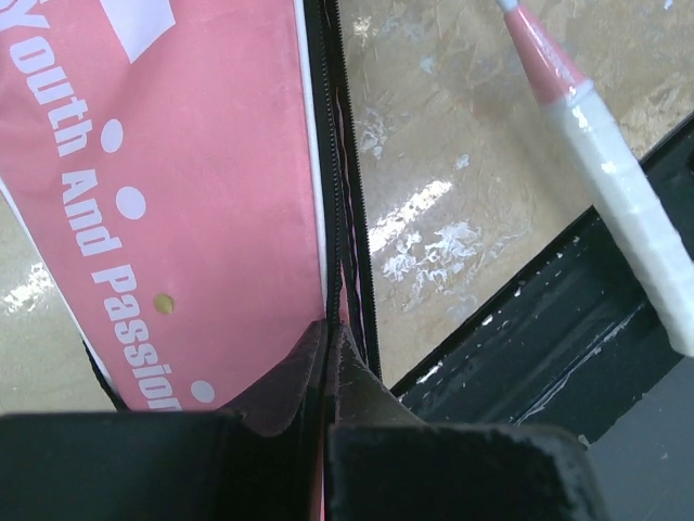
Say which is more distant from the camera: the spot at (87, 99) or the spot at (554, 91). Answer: The spot at (554, 91).
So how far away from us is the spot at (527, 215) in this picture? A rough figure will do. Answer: 24 cm.
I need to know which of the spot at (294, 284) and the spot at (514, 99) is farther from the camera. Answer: The spot at (514, 99).
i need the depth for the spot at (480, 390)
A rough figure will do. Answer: 24 cm.
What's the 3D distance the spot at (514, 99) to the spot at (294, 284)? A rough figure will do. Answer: 17 cm.
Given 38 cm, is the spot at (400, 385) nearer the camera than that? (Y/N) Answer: Y.
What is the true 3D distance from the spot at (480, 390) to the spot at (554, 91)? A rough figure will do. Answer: 16 cm.
